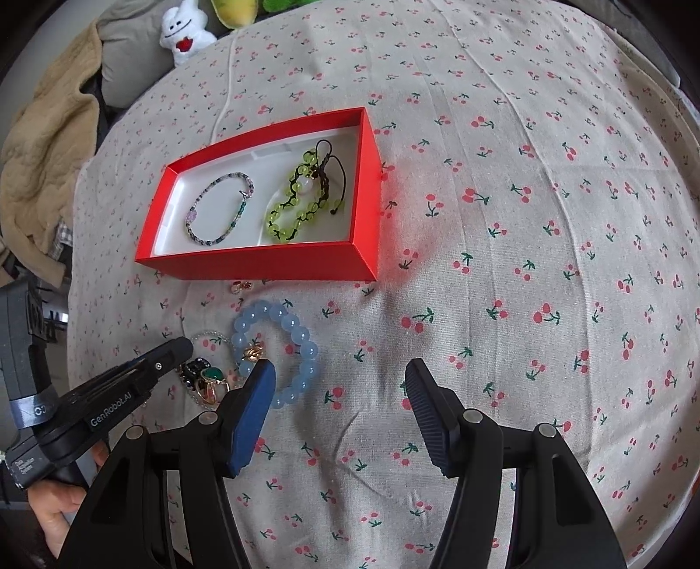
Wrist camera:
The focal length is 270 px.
The depth of the red box at (262,262) is 5.8 inches.
The distance from the camera to the small gold earring at (242,287) is 7.6 inches.
The estimated depth of pixel (256,156) from the camera is 6.7 inches.
The z-distance from the camera to pixel (395,410) is 5.6 inches.
Pixel (523,387) and pixel (421,148) differ in depth, and the closer of them is pixel (523,387).
